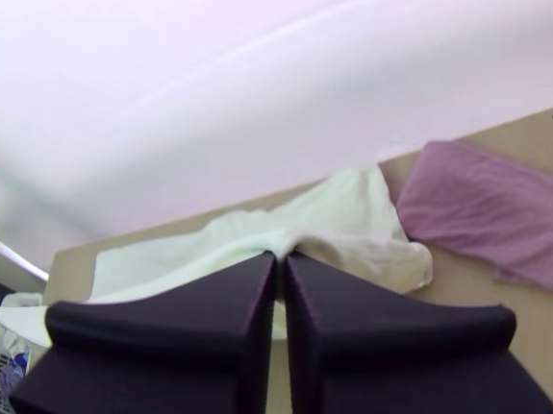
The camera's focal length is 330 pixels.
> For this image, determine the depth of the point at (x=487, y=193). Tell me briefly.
Estimated at 33.6 cm.
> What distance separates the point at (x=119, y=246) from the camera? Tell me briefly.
It's about 66.7 cm away.
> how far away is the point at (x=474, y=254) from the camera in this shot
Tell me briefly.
Maybe 32.8 cm.
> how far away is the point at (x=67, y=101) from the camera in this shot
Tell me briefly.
45.3 cm.
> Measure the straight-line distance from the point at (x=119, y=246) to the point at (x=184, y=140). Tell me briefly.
Roughly 30.8 cm.
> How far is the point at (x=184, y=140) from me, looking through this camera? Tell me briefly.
Depth: 53.0 cm.
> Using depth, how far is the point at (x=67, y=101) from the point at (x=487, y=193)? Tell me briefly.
Around 63.3 cm.
